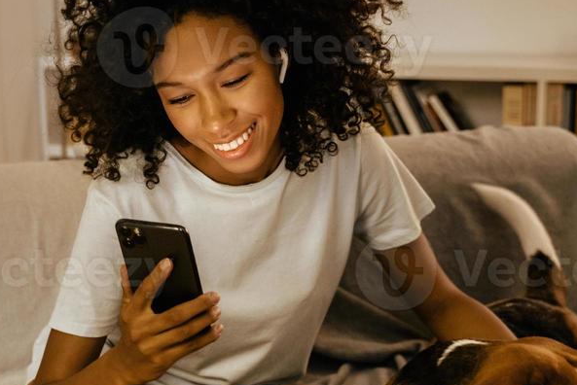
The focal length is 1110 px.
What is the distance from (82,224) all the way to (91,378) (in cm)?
23

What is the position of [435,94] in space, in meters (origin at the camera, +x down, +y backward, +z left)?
(-0.30, -3.56, -0.46)

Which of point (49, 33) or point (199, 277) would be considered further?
point (49, 33)

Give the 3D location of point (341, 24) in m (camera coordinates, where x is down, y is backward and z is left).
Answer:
(-0.23, -1.58, -0.07)

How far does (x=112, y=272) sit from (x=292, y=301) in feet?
0.85

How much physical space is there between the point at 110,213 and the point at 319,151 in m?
0.30

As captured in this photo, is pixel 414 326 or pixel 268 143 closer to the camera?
pixel 268 143

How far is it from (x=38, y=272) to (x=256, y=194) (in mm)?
586

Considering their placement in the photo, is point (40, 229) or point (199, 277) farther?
point (40, 229)

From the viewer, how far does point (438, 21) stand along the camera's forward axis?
3787 mm

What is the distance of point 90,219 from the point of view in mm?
1441

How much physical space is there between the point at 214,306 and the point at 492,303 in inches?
30.1

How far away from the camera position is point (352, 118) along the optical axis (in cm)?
159

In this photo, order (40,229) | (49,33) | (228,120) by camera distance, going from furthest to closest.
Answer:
(49,33) > (40,229) > (228,120)

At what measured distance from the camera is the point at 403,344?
1971 mm

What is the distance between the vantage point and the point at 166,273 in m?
1.28

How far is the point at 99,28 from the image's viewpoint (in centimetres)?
151

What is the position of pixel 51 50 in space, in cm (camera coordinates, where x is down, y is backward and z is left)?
(-24, -185, 39)

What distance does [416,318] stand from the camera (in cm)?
202

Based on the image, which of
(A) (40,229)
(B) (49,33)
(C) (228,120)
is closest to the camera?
(C) (228,120)

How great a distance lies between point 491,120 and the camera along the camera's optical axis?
12.0ft

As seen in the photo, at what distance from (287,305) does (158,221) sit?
215 mm

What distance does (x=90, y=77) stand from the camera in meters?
1.52
